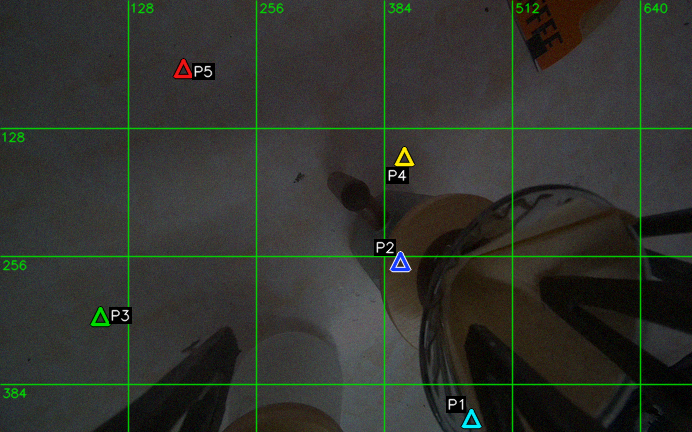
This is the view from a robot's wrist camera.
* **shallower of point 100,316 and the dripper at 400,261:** The dripper at 400,261.
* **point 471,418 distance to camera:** 3.7 inches.
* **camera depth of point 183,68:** 8.4 inches.
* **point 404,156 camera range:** 10.0 inches.
